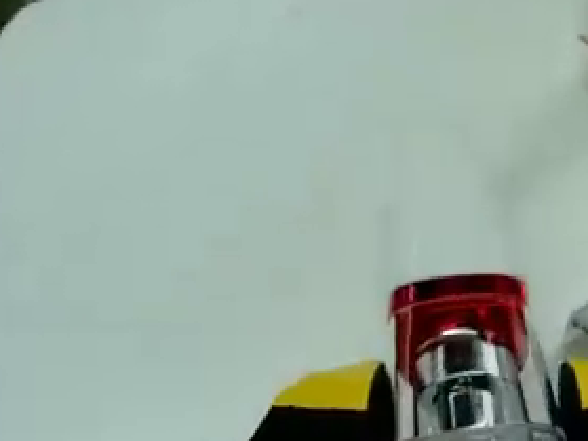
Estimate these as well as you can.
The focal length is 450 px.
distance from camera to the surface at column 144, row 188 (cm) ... 27
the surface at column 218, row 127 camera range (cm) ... 29
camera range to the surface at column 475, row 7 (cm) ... 35
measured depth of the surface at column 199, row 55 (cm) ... 37
